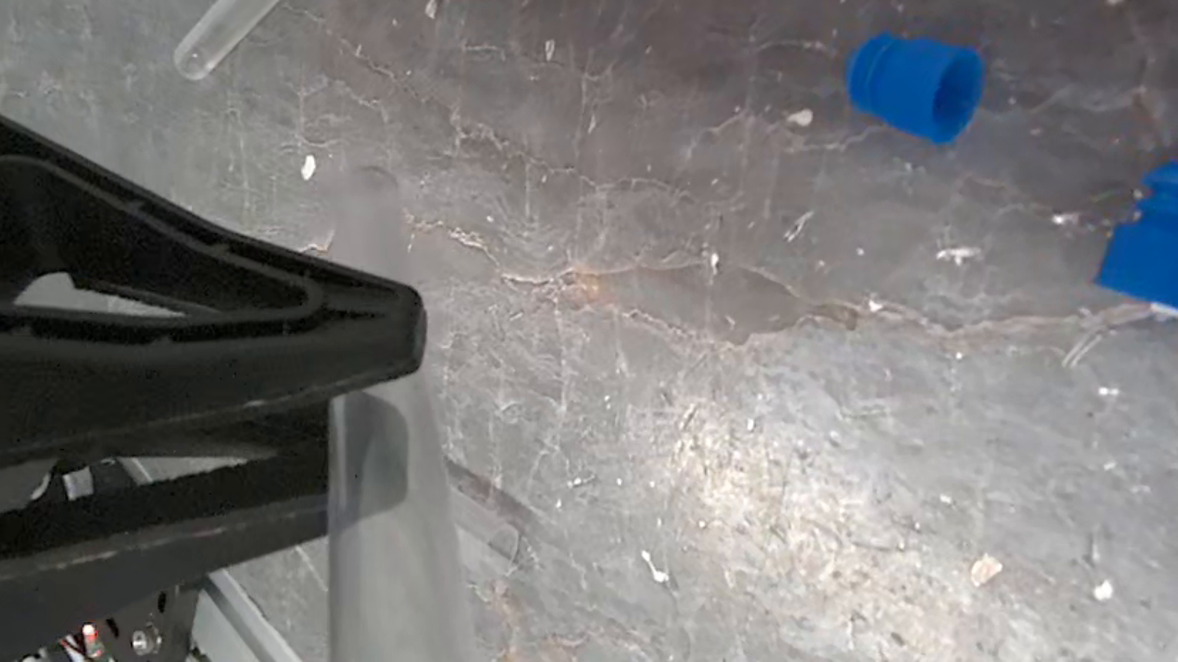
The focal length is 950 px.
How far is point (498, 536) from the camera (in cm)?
26.5
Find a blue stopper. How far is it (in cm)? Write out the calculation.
Location: (917, 84)
Edges: (851, 61), (977, 103)
Apparent size = √((977 - 851)² + (103 - 61)²) = 133 px
Real size ≈ 2.3 cm
Depth = focal length · real size / apparent size = 950 · 2.3 / 133 = 16.4 cm
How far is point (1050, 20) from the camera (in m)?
0.17
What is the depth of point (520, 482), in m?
0.26
